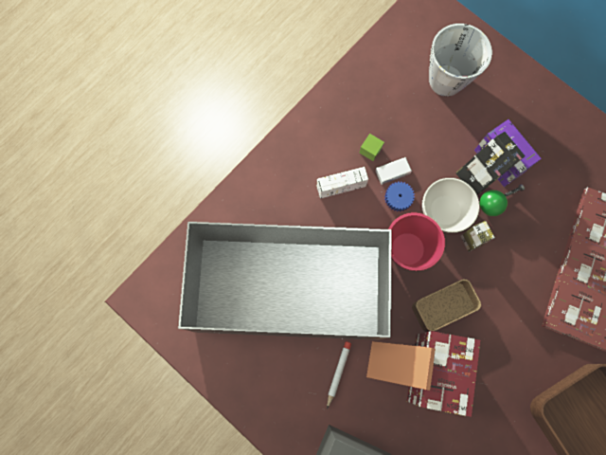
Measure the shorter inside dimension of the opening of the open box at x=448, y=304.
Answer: 4.8 centimetres.
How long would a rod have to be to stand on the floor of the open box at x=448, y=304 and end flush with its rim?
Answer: 3.3 centimetres.
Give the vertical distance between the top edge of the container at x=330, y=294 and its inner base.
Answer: 12.3 centimetres.
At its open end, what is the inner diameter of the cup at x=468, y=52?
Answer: 8.9 centimetres.
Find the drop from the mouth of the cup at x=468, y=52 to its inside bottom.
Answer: 9.8 centimetres.
